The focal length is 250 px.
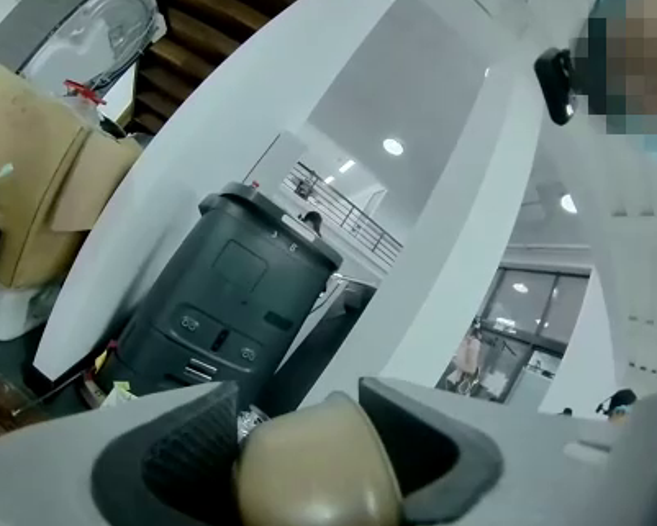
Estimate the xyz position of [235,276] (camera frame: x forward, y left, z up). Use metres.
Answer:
(0.765, 0.303, -0.043)

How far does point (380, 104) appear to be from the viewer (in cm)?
444.4

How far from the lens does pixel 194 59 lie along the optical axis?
150.4 centimetres

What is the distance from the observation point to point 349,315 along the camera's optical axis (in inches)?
43.72

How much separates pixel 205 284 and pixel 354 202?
6.339 metres

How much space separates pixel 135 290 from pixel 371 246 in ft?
19.728

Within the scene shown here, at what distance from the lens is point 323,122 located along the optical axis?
5205mm

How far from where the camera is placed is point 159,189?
616 mm

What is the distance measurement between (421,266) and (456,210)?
209 mm

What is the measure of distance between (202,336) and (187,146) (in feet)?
1.981

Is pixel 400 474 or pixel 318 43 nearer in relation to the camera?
pixel 400 474

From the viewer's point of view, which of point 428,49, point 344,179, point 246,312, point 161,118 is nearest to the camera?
point 246,312

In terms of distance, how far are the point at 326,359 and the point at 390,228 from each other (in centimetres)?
631.9

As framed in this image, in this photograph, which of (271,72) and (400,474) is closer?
(400,474)

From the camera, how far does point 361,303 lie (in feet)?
3.601

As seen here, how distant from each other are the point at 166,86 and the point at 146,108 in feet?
1.915

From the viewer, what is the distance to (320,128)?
17.698 feet

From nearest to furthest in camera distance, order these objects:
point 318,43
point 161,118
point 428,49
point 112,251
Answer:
point 112,251 < point 318,43 < point 161,118 < point 428,49

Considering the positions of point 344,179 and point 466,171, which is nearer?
point 466,171

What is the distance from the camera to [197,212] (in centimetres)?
117.7

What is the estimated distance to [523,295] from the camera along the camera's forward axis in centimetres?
543.3

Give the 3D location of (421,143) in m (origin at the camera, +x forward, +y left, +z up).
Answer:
(4.831, -2.000, 2.505)

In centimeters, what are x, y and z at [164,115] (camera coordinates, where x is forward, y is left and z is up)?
(189.2, 156.2, 146.1)
